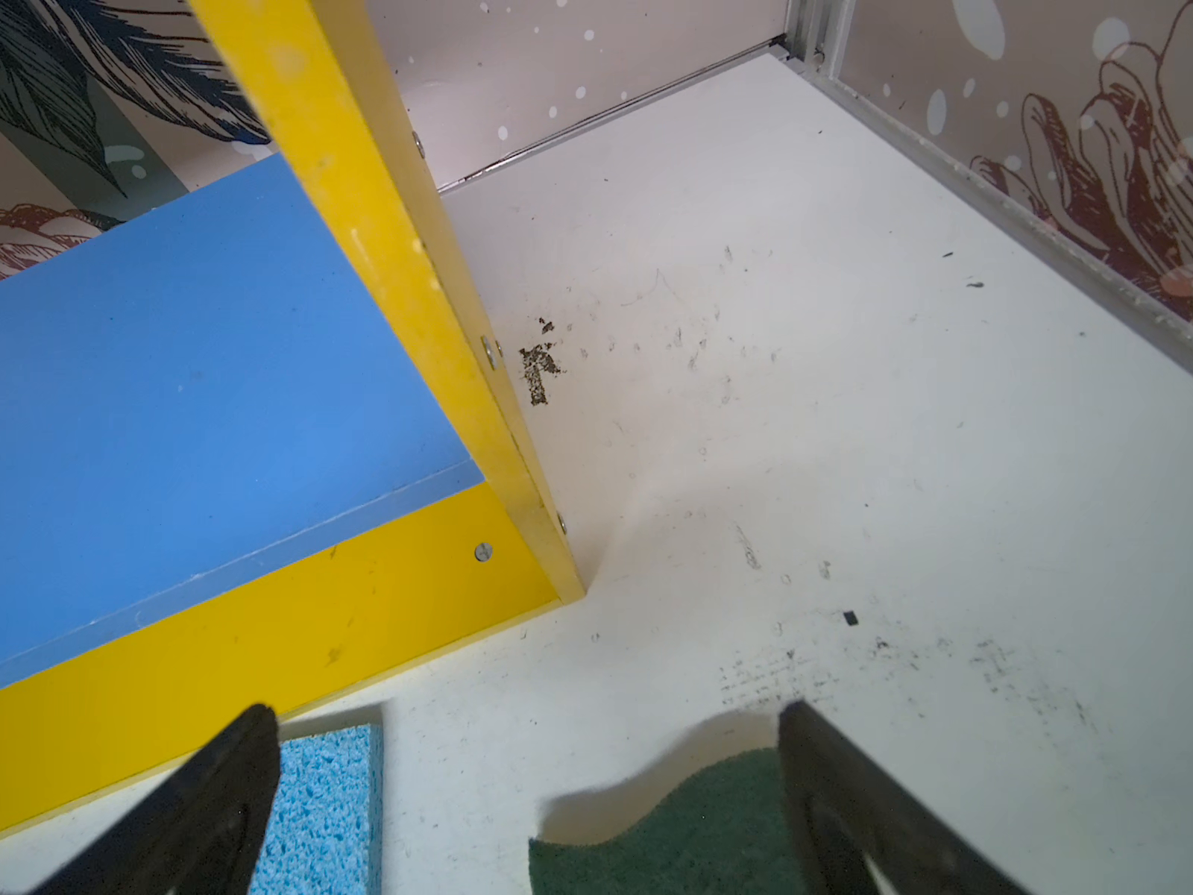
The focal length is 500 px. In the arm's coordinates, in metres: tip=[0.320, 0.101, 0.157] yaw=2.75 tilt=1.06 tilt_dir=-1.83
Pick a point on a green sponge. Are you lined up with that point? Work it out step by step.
Green sponge: at (712, 840)
Where the gripper would land if lowered vertically: (606, 759)
Error right in the image ~ 0.037 m
Error up in the image ~ -0.025 m
Image right, in the arm's axes = (cos(yaw), sin(yaw)) = (cos(2.75), sin(2.75)) = (-0.924, 0.382)
Image up, in the arm's axes = (-sin(yaw), cos(yaw)) = (-0.382, -0.924)
Move = error right * image right + error up * image up = 0.037 * (-0.924, 0.382) + (-0.025) * (-0.382, -0.924) = (-0.025, 0.037) m
Goal = tip + move = (0.320, 0.101) + (-0.025, 0.037) = (0.295, 0.138) m
Length of the move = sqrt((-0.025)**2 + 0.037**2) = 0.045 m
Lined up (within 0.02 m)? 0.045 >= 0.02, so no
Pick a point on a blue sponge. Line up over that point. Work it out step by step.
Blue sponge: at (324, 825)
Where the gripper would land if lowered vertically: (606, 759)
Error right in the image ~ -0.122 m
Error up in the image ~ -0.021 m
Image right, in the arm's axes = (cos(yaw), sin(yaw)) = (cos(2.75), sin(2.75)) = (-0.924, 0.382)
Image up, in the arm's axes = (-sin(yaw), cos(yaw)) = (-0.382, -0.924)
Move = error right * image right + error up * image up = -0.122 * (-0.924, 0.382) + (-0.021) * (-0.382, -0.924) = (0.121, -0.027) m
Goal = tip + move = (0.320, 0.101) + (0.121, -0.027) = (0.441, 0.074) m
Length of the move = sqrt(0.121**2 + (-0.027)**2) = 0.124 m
Already lined up (within 0.02 m)? 0.124 >= 0.02, so no
